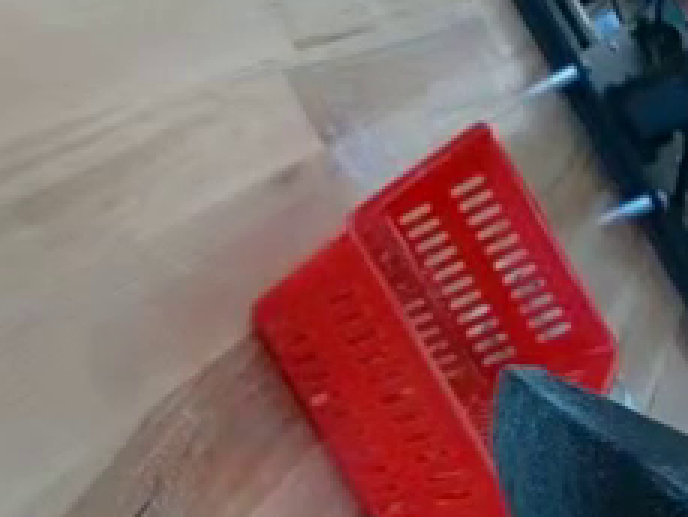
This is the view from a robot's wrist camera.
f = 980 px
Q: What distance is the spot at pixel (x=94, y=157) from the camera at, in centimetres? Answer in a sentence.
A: The camera is separated from the spot at pixel (x=94, y=157) by 29.9 centimetres.
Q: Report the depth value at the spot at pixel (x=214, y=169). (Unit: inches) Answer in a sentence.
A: The spot at pixel (x=214, y=169) sits 13.7 inches from the camera.
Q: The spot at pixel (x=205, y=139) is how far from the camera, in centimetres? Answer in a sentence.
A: From the lens, the spot at pixel (x=205, y=139) is about 35.3 centimetres away.
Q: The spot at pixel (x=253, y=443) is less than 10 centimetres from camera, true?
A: No
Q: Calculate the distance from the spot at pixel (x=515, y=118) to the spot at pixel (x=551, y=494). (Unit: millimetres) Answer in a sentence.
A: A string stretched from the spot at pixel (x=515, y=118) to the spot at pixel (x=551, y=494) would measure 555 millimetres.
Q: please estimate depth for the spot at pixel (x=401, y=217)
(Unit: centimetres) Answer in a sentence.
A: Relative to the camera, the spot at pixel (x=401, y=217) sits at a depth of 42.1 centimetres.
